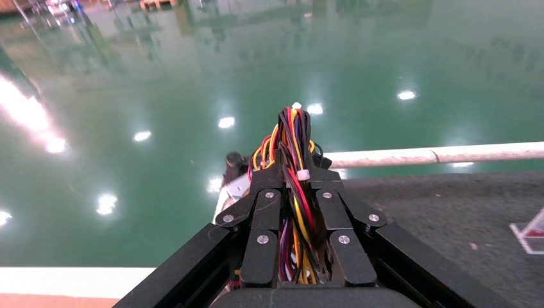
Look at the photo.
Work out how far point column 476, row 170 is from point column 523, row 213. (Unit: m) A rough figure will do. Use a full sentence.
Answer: A straight line from point column 476, row 170 to point column 523, row 213 would be 0.10 metres long.
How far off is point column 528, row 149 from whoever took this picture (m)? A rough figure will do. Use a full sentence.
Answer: Point column 528, row 149 sits 0.43 metres from the camera.
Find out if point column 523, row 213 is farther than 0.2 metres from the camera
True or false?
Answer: True.
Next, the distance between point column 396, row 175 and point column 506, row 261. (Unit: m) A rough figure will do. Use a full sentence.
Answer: A string stretched from point column 396, row 175 to point column 506, row 261 would measure 0.19 metres.
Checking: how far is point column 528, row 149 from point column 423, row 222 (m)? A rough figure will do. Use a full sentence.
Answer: The distance separating point column 528, row 149 and point column 423, row 222 is roughly 0.20 metres.
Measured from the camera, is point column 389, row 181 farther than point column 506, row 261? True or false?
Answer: True.
